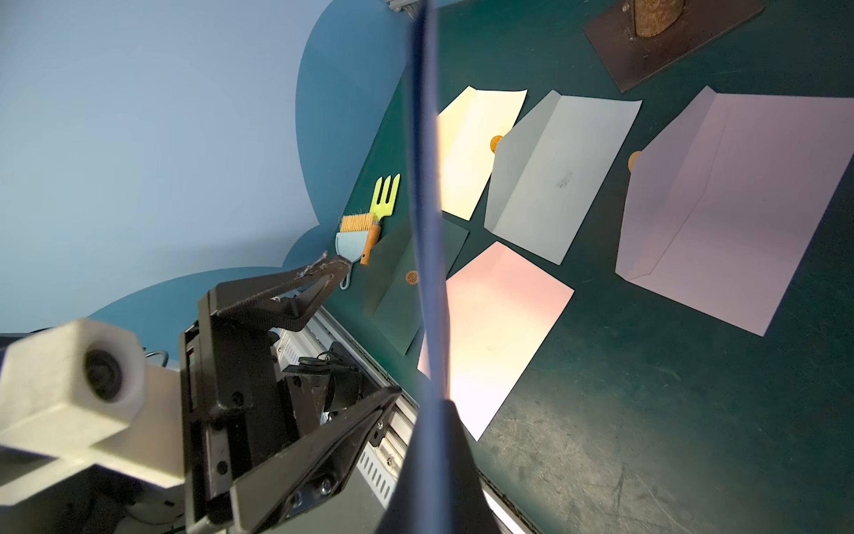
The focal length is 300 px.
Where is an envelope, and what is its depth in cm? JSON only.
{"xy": [556, 154], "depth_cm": 43.4}
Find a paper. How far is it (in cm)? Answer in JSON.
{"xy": [508, 301], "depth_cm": 41.8}
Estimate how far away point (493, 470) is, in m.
0.37
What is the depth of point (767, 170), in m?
0.29
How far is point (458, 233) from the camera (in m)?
0.50
